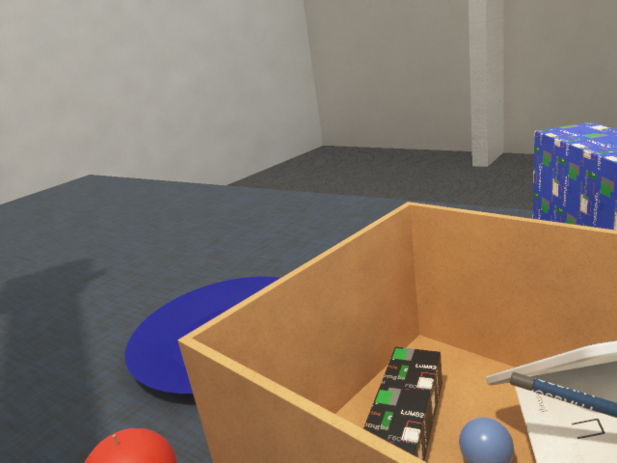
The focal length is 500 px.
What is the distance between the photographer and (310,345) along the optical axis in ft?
1.49

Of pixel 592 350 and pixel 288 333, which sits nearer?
pixel 592 350

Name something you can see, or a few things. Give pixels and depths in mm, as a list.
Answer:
- phone [561, 362]: 329 mm
- ball [486, 442]: 394 mm

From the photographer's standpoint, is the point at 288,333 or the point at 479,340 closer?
the point at 288,333

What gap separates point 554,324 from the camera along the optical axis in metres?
0.47

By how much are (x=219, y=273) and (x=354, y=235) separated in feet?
1.39

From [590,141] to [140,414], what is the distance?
1.795ft

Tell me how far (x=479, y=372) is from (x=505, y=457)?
0.14 metres

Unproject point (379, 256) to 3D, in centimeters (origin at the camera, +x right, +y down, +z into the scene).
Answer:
(7.3, 2.5, 51.2)

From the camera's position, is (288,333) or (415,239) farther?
(415,239)

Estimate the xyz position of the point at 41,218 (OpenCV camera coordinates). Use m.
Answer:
(-0.711, -0.035, 1.332)

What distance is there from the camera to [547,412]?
13.96 inches

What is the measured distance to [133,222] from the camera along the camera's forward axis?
1184 millimetres

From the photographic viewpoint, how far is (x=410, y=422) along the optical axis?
1.379ft

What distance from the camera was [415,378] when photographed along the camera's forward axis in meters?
0.47

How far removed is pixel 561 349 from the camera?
480mm

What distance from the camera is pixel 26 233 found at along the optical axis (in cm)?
122.4

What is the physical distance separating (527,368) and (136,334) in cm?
49.1
